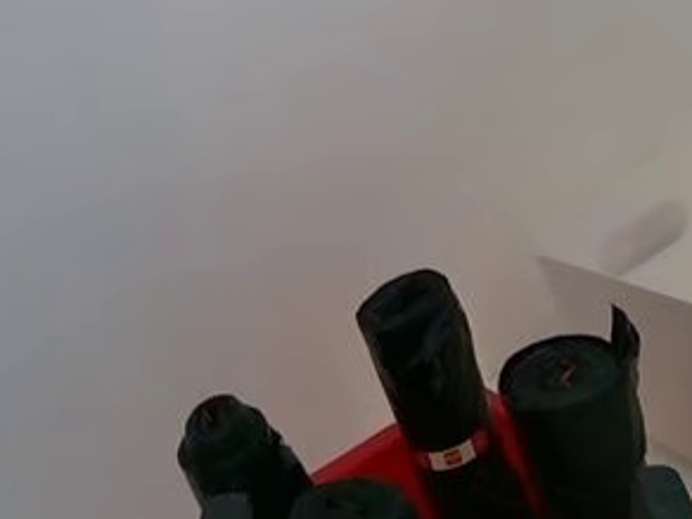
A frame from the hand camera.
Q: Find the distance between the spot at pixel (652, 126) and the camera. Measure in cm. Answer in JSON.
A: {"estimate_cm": 64.9}
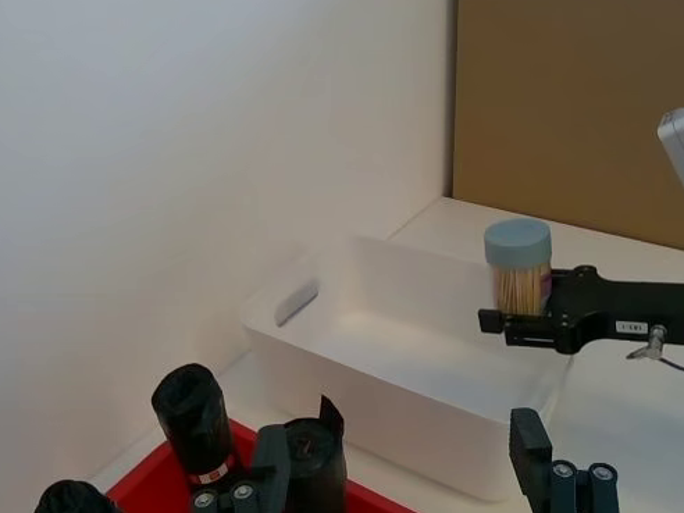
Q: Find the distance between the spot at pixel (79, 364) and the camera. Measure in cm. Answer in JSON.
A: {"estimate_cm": 48.4}
